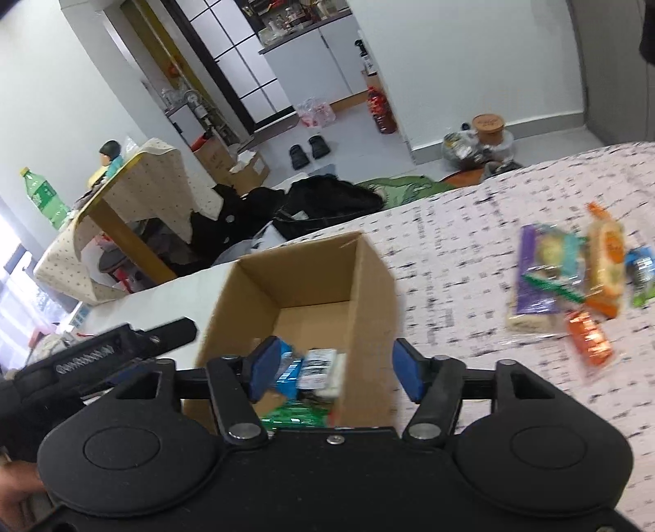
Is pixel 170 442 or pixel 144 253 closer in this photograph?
pixel 170 442

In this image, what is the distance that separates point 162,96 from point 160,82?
23.2 cm

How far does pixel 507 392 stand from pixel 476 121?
1.279m

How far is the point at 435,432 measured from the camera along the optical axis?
5.6 cm

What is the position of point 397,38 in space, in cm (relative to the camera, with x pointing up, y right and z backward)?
(92.0, 24.5, -93.8)

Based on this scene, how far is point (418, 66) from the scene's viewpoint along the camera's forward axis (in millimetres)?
1020

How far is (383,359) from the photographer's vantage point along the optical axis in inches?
9.68

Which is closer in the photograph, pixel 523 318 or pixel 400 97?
pixel 523 318

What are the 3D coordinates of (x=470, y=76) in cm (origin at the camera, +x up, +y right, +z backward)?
(81.1, 56.3, -99.9)

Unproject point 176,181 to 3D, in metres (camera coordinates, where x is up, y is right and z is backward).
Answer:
(0.294, -0.528, -0.890)

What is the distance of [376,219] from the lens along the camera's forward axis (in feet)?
1.395

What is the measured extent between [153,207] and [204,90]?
2216 millimetres

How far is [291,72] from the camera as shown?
2.043 m

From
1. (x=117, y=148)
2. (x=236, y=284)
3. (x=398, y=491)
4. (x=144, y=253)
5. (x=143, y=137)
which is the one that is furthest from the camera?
(x=143, y=137)

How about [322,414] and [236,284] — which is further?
[236,284]

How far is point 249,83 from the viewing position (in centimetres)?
254.9

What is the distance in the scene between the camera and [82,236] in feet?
2.862

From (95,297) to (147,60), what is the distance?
112.66 inches

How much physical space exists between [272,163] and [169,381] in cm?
223.7

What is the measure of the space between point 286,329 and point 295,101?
7.865 ft

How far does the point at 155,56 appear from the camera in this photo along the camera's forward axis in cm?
210.3

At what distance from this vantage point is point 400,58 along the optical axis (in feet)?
3.308

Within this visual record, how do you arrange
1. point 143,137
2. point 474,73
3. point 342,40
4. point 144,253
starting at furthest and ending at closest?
point 342,40 > point 143,137 > point 474,73 > point 144,253
